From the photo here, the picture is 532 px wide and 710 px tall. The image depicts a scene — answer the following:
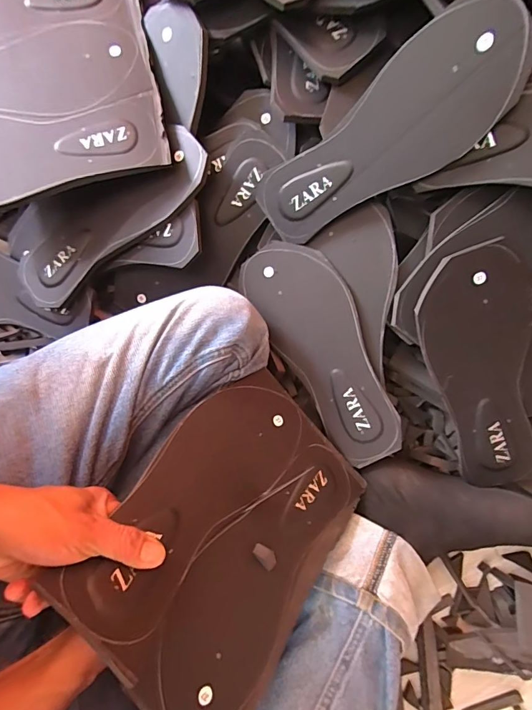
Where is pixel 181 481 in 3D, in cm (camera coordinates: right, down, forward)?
(-7.0, 10.4, 32.6)

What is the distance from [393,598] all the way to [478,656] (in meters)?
0.128

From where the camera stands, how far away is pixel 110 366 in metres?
0.361

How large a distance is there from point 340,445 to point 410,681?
25.6 centimetres

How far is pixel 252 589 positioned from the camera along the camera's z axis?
33.1cm

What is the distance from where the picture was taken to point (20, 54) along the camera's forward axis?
40.4cm

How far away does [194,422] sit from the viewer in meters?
0.352

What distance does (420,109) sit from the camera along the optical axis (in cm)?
34.9

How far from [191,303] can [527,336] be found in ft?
1.059

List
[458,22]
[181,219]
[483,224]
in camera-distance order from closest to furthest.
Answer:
[458,22] → [483,224] → [181,219]

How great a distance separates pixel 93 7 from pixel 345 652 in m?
0.669

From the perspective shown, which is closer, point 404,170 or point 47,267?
point 404,170

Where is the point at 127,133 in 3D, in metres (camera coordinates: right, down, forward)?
(-0.138, -0.219, 0.394)

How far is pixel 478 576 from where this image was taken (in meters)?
0.452

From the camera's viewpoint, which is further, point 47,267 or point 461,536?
point 47,267

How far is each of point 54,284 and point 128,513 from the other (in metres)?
0.287

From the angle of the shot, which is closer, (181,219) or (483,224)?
(483,224)

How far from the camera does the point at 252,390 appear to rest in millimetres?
390

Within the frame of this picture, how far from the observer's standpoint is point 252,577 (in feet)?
1.097

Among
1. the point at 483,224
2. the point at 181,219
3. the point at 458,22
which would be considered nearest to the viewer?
the point at 458,22

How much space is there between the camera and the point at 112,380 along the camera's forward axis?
0.358 metres

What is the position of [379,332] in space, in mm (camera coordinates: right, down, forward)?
(118, -23, 424)

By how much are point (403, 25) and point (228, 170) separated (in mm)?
205
